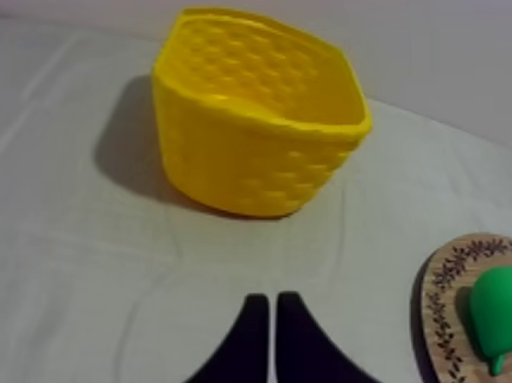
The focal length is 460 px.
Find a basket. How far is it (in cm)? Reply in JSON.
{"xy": [272, 87], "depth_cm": 54.5}
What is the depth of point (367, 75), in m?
0.694
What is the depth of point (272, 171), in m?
0.372
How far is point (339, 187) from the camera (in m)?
0.509
